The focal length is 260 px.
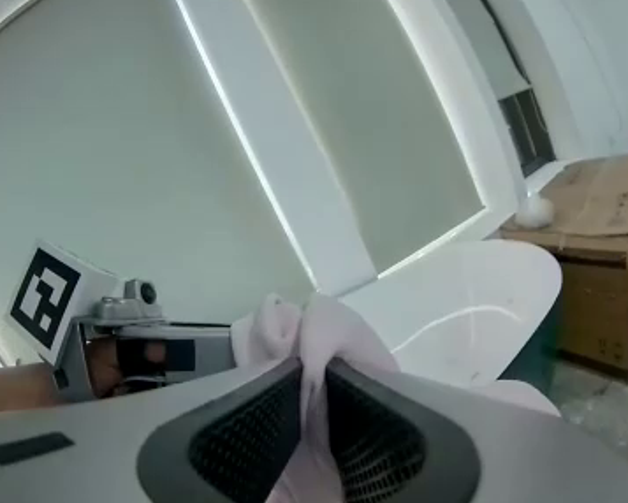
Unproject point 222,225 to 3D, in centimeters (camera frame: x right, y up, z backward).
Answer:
(-36.4, 9.9, -102.4)

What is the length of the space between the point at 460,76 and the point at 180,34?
128.6 cm

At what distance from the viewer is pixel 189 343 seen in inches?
5.90

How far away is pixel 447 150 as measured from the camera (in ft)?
3.91

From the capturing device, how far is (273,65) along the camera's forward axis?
33.28 inches

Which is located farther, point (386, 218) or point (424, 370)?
point (386, 218)

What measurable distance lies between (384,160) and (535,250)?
2.332 ft

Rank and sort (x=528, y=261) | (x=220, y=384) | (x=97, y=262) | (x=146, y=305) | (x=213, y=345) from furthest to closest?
(x=97, y=262), (x=528, y=261), (x=146, y=305), (x=213, y=345), (x=220, y=384)

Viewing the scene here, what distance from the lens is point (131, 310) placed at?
0.17m

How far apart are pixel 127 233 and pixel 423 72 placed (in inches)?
60.70

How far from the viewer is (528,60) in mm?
1191

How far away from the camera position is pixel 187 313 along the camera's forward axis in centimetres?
101.6

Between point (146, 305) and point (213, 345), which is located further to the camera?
point (146, 305)

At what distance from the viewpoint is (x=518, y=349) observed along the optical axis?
0.39 m

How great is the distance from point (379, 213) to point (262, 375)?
3.633ft

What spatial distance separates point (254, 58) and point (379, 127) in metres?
0.60

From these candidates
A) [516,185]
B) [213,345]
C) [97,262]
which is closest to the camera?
[213,345]

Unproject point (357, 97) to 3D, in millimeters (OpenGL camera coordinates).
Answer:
(193, 677, -1051)

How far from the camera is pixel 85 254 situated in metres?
0.89

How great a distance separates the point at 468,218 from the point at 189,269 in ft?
4.44

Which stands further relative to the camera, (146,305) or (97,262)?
(97,262)

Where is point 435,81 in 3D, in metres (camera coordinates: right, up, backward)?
(0.617, 0.856, -1.122)

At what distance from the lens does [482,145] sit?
3.598 ft
